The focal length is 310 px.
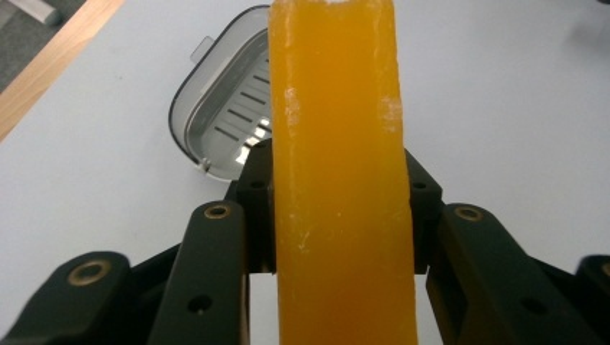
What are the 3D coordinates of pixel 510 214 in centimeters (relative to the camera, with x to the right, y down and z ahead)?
(14.8, 3.0, 22.4)

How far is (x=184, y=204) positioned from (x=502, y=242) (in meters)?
0.228

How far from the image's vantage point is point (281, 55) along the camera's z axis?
0.080 metres

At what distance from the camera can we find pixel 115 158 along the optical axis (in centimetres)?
26.2

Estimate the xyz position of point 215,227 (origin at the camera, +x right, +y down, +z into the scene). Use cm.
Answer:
(-2.0, 1.2, 7.1)

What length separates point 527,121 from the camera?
0.240 meters

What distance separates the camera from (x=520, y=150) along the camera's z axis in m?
0.235

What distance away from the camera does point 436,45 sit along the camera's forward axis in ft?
0.858

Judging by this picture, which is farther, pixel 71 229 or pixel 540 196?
pixel 71 229

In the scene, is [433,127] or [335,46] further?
[433,127]

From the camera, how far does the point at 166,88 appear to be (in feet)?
0.905

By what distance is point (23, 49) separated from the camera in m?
1.177

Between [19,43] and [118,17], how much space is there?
51.69 inches

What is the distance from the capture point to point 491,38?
259 millimetres

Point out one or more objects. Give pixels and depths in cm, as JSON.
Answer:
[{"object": "slotted dish", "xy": [223, 121], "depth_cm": 22.8}, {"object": "orange soap", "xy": [338, 173], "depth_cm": 7.6}]

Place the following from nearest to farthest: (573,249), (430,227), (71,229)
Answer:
(430,227) → (573,249) → (71,229)

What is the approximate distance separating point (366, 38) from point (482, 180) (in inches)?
7.72

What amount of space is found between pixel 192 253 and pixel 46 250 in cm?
26.4
